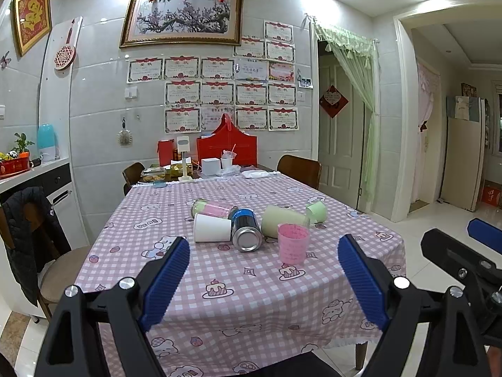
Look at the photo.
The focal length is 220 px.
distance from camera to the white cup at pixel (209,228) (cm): 48.0
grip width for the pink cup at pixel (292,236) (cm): 5.9
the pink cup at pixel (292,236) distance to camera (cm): 42.7
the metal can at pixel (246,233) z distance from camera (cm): 44.8
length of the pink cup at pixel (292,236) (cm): 8.6
